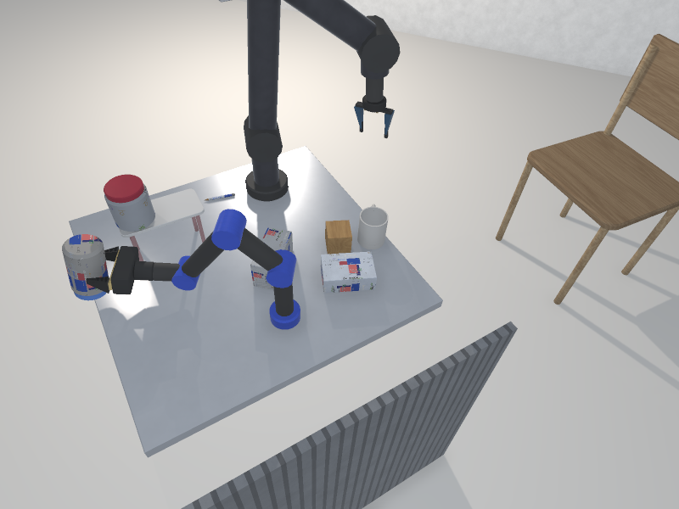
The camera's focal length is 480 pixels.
Q1. Quick one: depth of the box at pixel 348,271 in centimeters?
A1. 114.2

Q2. Quick one: depth of the jar at pixel 85,264 in centimeters?
A2. 96.9

Q3. Quick one: depth of the surface at 162,203 in centimeters?
A3. 114.6

Q4. Quick one: depth of the cube at pixel 338,237 in centimeters?
A4. 119.7

Q5. Quick one: depth of the surface at 279,265 in centimeters?
A5. 94.4

Q6. Quick one: depth of the surface at 408,352 in centimeters?
A6. 175.5

